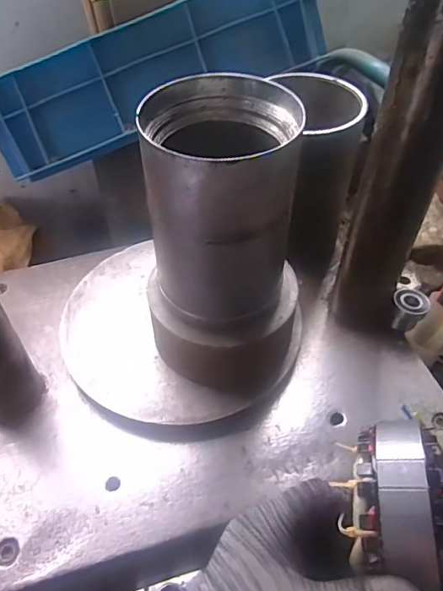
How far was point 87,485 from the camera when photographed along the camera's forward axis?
17.28 inches

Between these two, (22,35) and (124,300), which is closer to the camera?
(124,300)

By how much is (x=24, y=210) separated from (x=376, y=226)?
787 mm

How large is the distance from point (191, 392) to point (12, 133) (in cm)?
39.6

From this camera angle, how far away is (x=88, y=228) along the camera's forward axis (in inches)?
42.04

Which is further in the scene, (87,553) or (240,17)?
(240,17)

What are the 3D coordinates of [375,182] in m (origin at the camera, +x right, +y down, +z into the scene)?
(0.135, -0.097, 0.440)

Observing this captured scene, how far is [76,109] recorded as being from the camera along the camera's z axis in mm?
621

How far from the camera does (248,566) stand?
0.806ft

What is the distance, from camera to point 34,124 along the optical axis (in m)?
0.61

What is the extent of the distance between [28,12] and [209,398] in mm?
699

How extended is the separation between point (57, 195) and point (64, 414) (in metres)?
0.66

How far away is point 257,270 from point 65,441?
252mm

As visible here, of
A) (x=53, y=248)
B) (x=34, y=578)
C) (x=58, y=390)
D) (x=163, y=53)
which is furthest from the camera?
(x=53, y=248)

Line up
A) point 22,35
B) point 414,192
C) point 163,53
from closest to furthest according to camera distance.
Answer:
point 414,192, point 163,53, point 22,35

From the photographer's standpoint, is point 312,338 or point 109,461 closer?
point 109,461

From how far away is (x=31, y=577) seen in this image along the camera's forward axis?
382 millimetres

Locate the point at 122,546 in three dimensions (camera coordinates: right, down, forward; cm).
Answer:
(-8.5, 21.7, 40.2)

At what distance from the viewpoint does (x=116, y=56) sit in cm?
60.4

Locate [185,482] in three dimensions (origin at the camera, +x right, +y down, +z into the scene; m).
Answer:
(-0.034, 0.175, 0.440)

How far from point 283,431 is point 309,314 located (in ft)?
0.49

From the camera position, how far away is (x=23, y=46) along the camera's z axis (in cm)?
81.4

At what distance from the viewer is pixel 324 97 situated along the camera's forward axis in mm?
563
